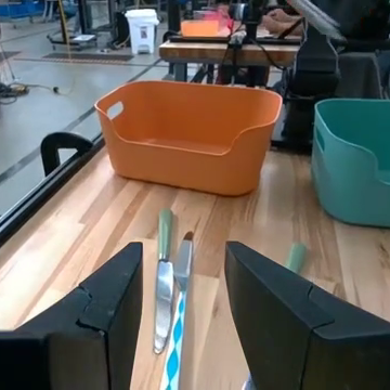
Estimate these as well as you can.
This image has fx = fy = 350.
**From fingertips to the loose silverware at 164,276, what's the distance?**
~29.9 cm

